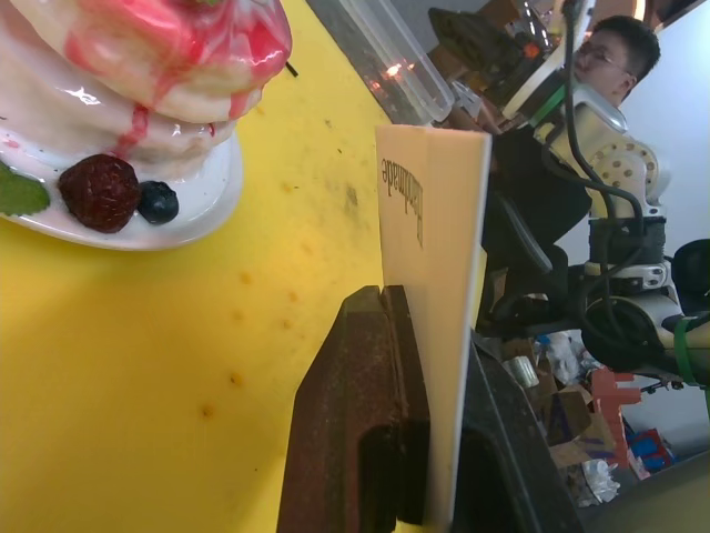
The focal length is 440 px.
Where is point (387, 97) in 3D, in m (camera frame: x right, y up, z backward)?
(0.031, 0.172, -0.440)

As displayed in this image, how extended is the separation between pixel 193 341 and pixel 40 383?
0.146 ft

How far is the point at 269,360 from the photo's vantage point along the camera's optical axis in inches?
6.33

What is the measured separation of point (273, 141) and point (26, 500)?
0.621ft

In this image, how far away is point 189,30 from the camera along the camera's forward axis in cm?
10.2

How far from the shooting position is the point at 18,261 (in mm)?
113

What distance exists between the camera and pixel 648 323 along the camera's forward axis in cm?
34.3

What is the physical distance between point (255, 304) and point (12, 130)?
92 millimetres

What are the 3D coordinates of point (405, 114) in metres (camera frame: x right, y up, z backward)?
(0.049, 0.155, -0.441)

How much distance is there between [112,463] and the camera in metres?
0.10

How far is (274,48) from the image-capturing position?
133 millimetres

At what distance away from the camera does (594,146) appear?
34.6 cm

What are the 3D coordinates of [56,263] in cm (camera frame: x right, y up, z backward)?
(-8.4, 0.1, -12.0)

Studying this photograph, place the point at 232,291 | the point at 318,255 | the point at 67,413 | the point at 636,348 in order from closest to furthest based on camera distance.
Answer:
the point at 67,413
the point at 232,291
the point at 318,255
the point at 636,348

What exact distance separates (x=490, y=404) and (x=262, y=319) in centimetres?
12.1

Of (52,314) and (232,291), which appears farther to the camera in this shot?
(232,291)

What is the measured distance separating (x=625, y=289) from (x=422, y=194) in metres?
0.36

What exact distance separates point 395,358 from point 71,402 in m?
0.09

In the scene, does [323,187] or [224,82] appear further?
[323,187]

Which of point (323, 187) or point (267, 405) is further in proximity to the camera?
point (323, 187)

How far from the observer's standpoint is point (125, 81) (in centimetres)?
10.5

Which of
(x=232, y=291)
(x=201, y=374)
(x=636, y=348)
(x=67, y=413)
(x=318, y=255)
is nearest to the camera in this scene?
(x=67, y=413)

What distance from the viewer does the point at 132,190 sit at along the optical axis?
0.389 feet
